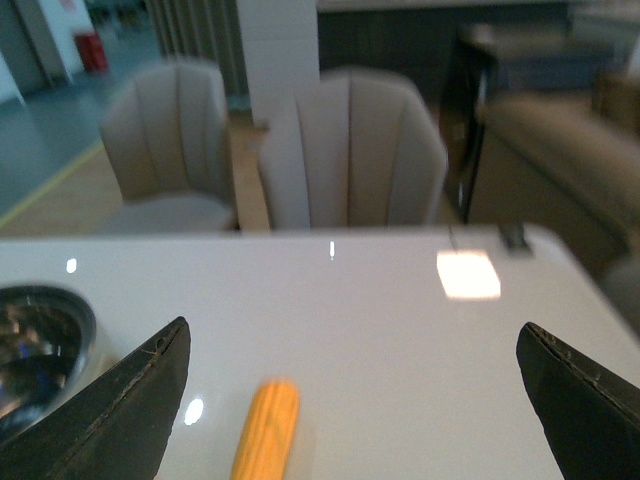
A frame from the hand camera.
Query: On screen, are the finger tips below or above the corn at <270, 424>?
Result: above
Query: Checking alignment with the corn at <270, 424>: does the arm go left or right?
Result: left
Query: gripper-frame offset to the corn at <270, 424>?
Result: 0.053 m left / 0.247 m down / 0.151 m forward
